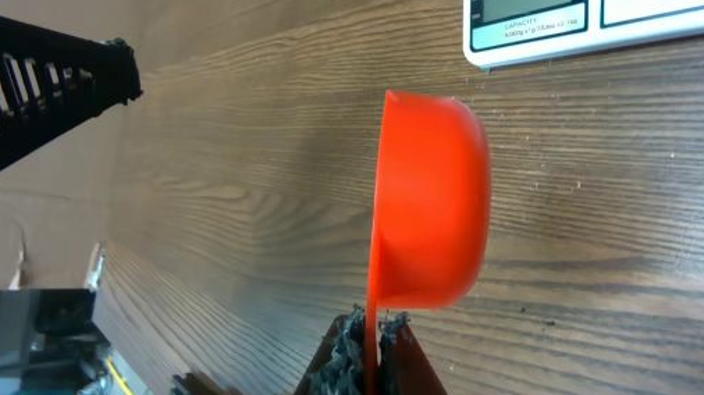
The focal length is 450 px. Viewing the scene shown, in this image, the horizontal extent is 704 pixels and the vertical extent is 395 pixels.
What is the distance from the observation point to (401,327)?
0.09 metres

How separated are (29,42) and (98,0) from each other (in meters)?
0.73

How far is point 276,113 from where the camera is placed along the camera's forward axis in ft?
1.44

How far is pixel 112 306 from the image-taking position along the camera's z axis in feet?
2.42

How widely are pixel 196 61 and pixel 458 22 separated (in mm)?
425

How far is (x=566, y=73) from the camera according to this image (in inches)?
8.98

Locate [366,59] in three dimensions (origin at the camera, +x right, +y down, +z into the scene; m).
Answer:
(0.012, -0.108, 0.349)

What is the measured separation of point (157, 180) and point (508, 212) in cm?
54.3

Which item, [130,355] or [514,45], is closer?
[514,45]

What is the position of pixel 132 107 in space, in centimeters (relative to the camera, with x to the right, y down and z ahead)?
(-37.4, -15.5, 79.1)

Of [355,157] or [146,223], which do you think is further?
[146,223]

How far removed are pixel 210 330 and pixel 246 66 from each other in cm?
28.4

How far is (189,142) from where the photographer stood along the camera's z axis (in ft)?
1.92

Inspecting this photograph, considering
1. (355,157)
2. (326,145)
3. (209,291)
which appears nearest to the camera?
(355,157)

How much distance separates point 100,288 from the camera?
2.578ft

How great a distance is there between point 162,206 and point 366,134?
15.76 inches

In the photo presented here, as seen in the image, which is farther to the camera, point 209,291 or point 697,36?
point 209,291

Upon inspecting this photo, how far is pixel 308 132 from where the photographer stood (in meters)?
0.40

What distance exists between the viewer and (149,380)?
58.8cm

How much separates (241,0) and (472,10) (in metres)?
0.36

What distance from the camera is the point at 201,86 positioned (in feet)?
1.91

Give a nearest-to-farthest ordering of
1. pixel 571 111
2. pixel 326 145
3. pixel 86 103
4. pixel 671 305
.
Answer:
pixel 86 103
pixel 671 305
pixel 571 111
pixel 326 145

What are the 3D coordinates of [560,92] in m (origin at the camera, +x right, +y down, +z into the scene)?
(0.110, -0.056, 0.230)
